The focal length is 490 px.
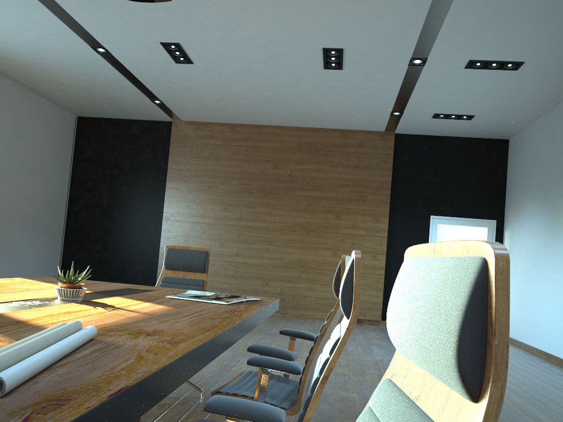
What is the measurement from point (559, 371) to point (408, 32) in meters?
4.48

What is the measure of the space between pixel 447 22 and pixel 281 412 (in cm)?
500

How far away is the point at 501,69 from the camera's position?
614cm

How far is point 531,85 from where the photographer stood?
259 inches

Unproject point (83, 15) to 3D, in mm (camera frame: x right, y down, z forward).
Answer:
(-2302, -2538, 5656)

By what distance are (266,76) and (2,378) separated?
673 centimetres

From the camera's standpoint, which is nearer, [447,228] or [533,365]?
[533,365]

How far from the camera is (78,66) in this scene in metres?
7.31

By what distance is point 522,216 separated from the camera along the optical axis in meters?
8.25

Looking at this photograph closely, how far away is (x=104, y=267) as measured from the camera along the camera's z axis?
9.92 meters

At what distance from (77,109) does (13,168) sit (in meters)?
1.95

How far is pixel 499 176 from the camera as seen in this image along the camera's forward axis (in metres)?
9.17

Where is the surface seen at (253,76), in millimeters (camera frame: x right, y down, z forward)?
(-414, -2295, 7124)

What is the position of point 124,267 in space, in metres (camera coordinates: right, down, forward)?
(-3.18, 0.69, 9.87)

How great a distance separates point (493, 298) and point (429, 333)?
14cm

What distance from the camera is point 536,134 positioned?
25.9ft

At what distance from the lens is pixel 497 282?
23.4 inches

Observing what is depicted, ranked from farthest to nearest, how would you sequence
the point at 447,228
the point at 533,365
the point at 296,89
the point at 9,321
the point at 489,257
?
1. the point at 447,228
2. the point at 296,89
3. the point at 533,365
4. the point at 9,321
5. the point at 489,257

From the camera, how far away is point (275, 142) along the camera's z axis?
378 inches

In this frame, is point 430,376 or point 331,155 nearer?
point 430,376

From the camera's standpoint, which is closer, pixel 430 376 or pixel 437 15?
pixel 430 376

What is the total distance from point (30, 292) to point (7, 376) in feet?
6.08

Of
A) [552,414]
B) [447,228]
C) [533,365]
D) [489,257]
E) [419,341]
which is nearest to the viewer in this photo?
[489,257]
